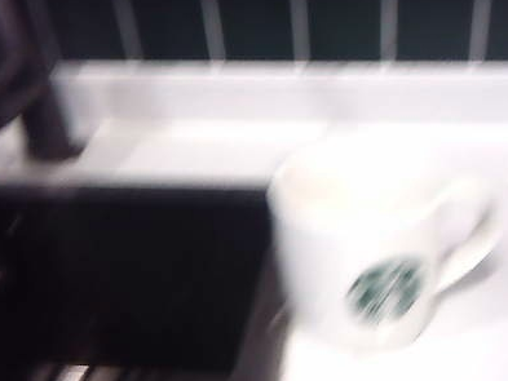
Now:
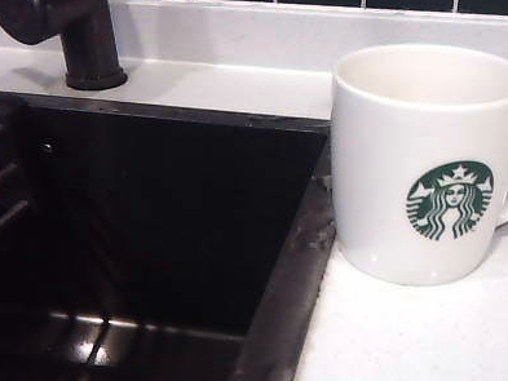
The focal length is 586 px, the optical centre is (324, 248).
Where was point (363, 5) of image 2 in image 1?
[307, 58]
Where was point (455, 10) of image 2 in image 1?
[391, 59]
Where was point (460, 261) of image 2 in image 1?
[404, 333]
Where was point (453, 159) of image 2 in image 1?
[383, 260]
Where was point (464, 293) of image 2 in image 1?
[407, 364]
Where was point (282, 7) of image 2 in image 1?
[228, 64]
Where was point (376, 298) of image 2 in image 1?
[330, 377]
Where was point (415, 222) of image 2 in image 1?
[358, 312]
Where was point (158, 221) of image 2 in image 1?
[127, 283]
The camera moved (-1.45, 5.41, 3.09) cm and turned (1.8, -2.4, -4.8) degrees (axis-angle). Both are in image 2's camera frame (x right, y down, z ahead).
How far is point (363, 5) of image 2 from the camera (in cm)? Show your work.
In image 1: (307, 58)
Lens distortion: small
Corrected for the turn = (307, 58) rotated by (-1.8, 2.4, 4.8) degrees = (347, 78)
Parallax in y = 78 - 5 = 73 px
Pixels from centre = 78 - 248 = -170 px
Depth = (focal length · move down - pixels from centre · move ahead) / parallax = (586 · 5.41 - (-170) · 3.09) / 73 = (3170.26 - (-525.3)) / 73 = 3695.56 / 73 = 50.6 cm
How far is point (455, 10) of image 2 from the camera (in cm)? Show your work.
In image 1: (391, 59)
Lens distortion: small
Corrected for the turn = (391, 59) rotated by (-1.8, 2.4, 4.8) degrees = (430, 85)
Parallax in y = 85 - 10 = 75 px
Pixels from centre = 85 - 248 = -163 px
Depth = (focal length · move down - pixels from centre · move ahead) / parallax = (586 · 5.41 - (-163) · 3.09) / 75 = (3170.26 - (-503.67)) / 75 = 3673.93 / 75 = 49.0 cm
